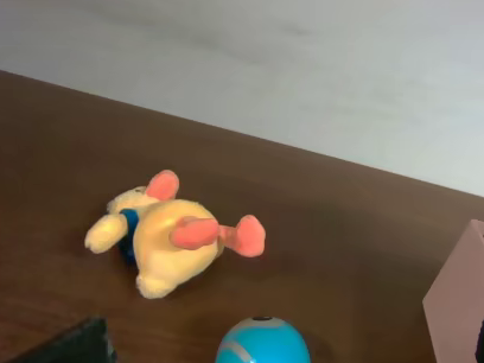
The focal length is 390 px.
### Scanning the image from right to left, would you reach the plush after or before the gripper?
A: after
B: before
A: after

### Facing the camera, which way do I nudge the plush so it gets nearer the blue ball, my left or right?
A: right
B: left
B: left

